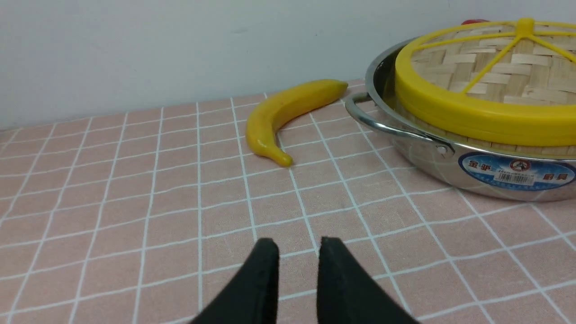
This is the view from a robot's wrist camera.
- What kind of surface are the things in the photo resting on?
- A pinkish tiled surface with pale lines
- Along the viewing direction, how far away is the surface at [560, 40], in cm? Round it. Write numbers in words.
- Thirty-five centimetres
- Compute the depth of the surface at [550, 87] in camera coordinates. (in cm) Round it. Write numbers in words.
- Thirty-one centimetres
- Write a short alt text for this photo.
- Banana beside a metal pan with a yellow-rimmed lid
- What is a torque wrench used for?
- It tightens a bolt or nut to a set amount of torque.
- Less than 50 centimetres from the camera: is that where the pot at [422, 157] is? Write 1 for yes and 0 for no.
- 1
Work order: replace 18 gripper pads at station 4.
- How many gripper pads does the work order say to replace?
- 18 gripper pads
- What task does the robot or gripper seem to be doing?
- Probably reaching to pick up the banana
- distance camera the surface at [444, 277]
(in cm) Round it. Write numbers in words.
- Thirty centimetres
